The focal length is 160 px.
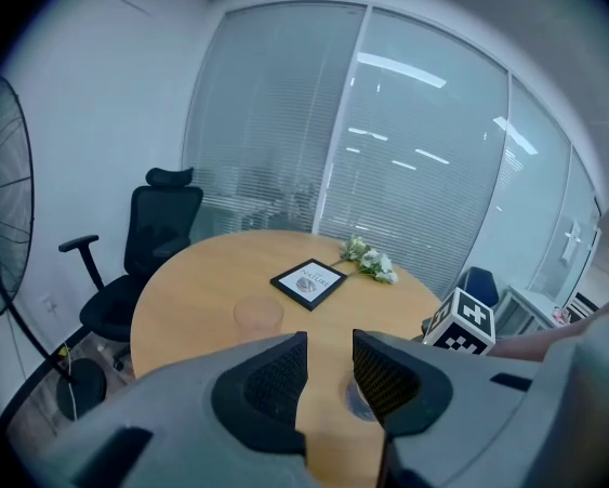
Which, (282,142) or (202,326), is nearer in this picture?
(202,326)

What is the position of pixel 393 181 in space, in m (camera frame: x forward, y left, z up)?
(0.800, -0.484, 0.356)

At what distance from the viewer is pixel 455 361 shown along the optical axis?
4.1 centimetres

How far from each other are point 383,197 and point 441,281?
0.749m

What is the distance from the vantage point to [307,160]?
88.2 cm

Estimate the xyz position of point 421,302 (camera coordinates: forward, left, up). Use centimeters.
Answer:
(47.6, -41.3, -20.9)

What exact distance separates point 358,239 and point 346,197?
28.5 cm

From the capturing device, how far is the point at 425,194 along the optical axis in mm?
774

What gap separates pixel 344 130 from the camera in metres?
0.775

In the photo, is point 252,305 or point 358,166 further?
point 358,166

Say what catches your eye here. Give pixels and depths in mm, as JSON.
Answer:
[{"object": "cup", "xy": [259, 314], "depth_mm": 239}]

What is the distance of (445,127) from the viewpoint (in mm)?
618

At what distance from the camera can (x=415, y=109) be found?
63.6 cm

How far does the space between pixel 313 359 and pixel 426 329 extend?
0.668 ft

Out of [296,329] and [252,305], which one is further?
[296,329]

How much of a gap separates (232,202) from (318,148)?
655 millimetres

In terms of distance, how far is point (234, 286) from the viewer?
0.423m

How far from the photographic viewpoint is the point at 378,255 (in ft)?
1.935
